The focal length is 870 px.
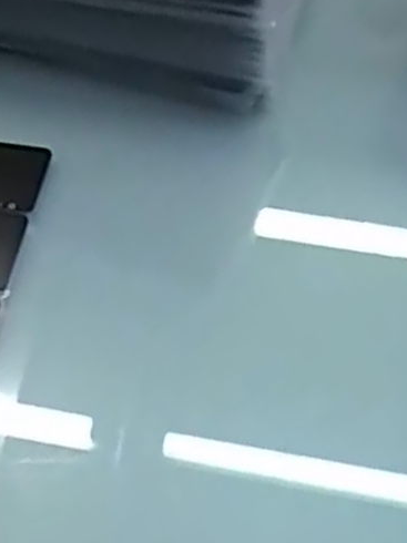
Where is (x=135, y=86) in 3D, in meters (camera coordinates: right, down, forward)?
(-0.039, -0.107, 0.496)

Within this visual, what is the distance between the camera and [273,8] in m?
0.466

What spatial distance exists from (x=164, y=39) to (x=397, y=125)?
0.561 feet

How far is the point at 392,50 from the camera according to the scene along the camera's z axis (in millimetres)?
771

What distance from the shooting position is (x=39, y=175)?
43.5 cm

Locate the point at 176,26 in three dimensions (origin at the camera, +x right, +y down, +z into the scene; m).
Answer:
(-0.014, -0.134, 0.467)

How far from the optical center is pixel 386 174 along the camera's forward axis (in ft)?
1.891

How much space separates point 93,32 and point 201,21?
0.060 meters

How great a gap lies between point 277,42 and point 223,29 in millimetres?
35

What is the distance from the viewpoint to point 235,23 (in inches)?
18.18

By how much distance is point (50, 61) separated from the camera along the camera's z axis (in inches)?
19.29

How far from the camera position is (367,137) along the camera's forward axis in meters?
0.579

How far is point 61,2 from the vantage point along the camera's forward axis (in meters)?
0.458

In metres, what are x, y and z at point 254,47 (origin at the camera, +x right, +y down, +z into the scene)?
(0.028, -0.122, 0.467)

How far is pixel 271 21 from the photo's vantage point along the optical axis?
466 mm
